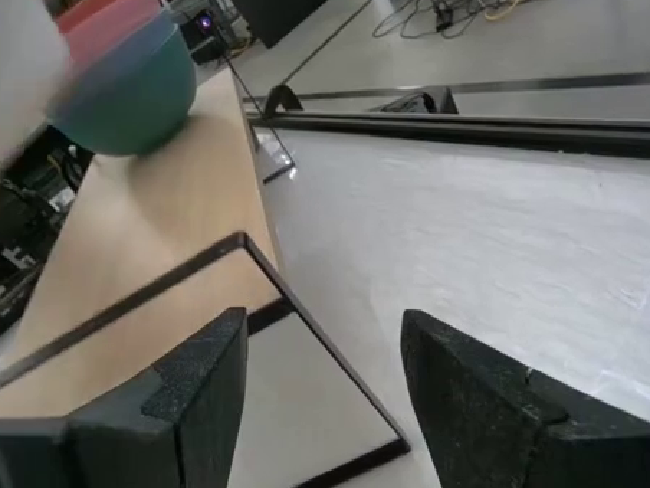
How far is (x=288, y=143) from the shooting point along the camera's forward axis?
768 millimetres

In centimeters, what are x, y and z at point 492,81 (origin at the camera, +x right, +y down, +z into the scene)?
(74.6, -73.0, 217.1)

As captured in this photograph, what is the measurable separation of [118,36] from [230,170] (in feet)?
0.563

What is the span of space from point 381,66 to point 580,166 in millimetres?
2735

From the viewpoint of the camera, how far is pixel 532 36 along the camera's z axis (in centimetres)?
227.4

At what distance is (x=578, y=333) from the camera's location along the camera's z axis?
0.306m

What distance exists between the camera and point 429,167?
517mm

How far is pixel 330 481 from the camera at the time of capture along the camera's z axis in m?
0.302

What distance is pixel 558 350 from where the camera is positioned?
11.97 inches

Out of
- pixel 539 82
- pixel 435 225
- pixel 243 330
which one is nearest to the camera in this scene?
pixel 243 330

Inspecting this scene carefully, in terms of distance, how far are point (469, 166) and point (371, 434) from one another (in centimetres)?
30.4

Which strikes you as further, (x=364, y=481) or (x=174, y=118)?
(x=174, y=118)

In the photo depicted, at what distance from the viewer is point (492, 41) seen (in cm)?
245.3

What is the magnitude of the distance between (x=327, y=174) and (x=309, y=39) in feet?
12.650

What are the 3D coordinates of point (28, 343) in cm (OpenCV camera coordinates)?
(-16.9, 5.6, 24.9)

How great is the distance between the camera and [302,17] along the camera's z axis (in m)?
4.431

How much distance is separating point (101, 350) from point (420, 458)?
203mm

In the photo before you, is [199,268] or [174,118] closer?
[199,268]

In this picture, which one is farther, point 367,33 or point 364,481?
point 367,33

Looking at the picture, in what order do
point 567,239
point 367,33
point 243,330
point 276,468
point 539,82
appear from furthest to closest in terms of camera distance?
point 367,33 > point 539,82 > point 567,239 > point 276,468 > point 243,330

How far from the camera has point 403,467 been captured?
294 mm

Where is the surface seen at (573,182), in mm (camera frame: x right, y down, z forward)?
(203, -51, 402)

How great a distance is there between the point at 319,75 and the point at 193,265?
3447mm
